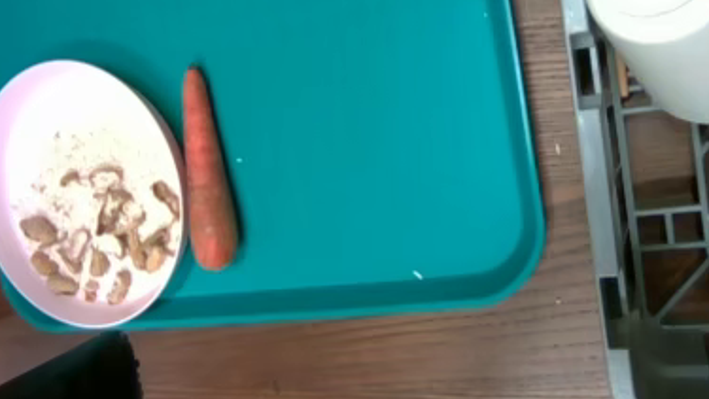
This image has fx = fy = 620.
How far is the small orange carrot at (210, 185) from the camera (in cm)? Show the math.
Real span ≈ 12.5 cm
Edge pixels: (204, 75), (216, 270)
Apparent span = sqrt((216 - 204)^2 + (270 - 75)^2) = 195 px
Distance from the camera = focal length * real span / apparent span = 620 * 12.5 / 195 = 39.7 cm
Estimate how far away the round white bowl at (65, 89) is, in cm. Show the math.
Real span ≈ 18.6 cm
Edge pixels: (80, 63), (80, 326)
Apparent span = 326 - 63 = 263 px
Distance from the camera = focal length * real span / apparent span = 620 * 18.6 / 263 = 43.8 cm
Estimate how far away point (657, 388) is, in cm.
26.0
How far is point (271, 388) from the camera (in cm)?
41.3
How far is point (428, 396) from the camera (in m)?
0.378
